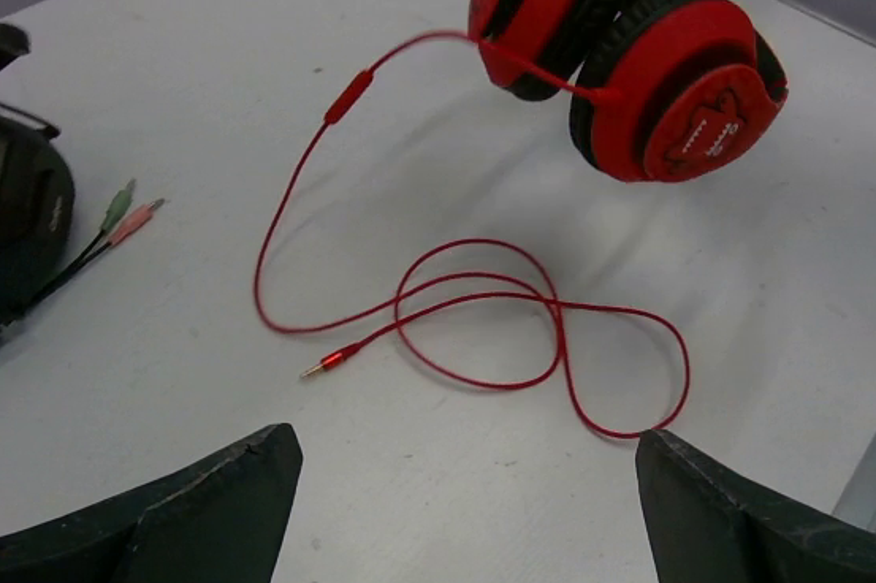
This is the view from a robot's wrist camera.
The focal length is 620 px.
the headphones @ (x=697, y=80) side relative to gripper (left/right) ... right
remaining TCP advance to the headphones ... 18.5 cm
